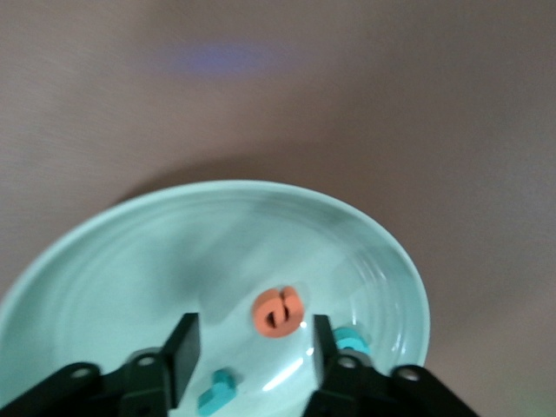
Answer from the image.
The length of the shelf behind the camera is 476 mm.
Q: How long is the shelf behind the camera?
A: 476 mm
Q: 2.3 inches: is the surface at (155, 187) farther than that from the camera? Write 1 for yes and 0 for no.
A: 1
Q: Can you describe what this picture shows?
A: A pale green plate holds a small rounded orange piece and a couple of teal pieces, with the black jaws of a gripper reaching in from the bottom of the view.
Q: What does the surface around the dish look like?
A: It is a plain brownish-grey surface.
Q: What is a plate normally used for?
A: It is normally used for serving or holding food.
